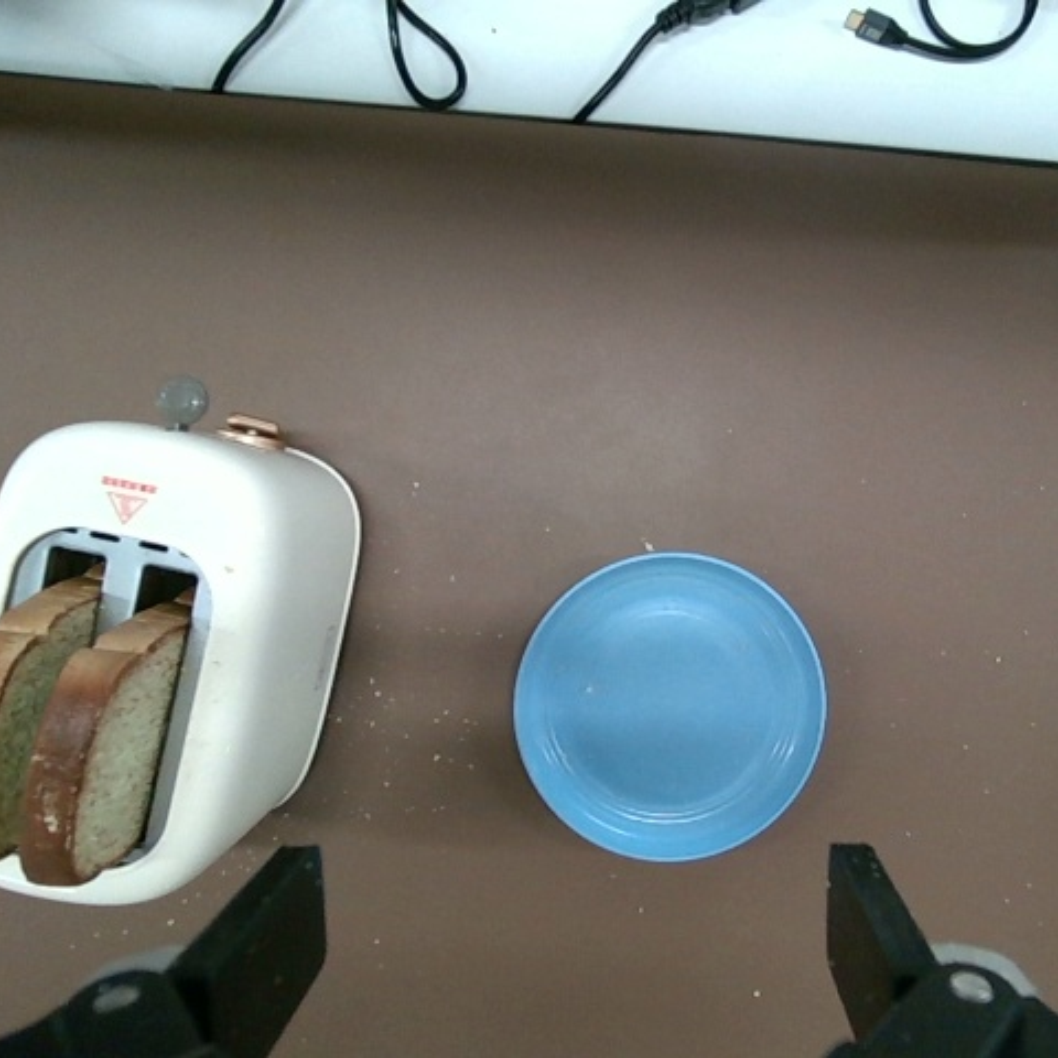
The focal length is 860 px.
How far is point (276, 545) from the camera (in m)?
0.400
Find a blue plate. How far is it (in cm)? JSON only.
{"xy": [673, 693], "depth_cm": 56.1}
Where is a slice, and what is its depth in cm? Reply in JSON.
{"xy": [100, 743], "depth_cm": 33.0}
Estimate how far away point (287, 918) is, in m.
0.135
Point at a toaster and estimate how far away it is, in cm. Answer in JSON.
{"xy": [236, 516], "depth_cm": 38.6}
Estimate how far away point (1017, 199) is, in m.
0.574
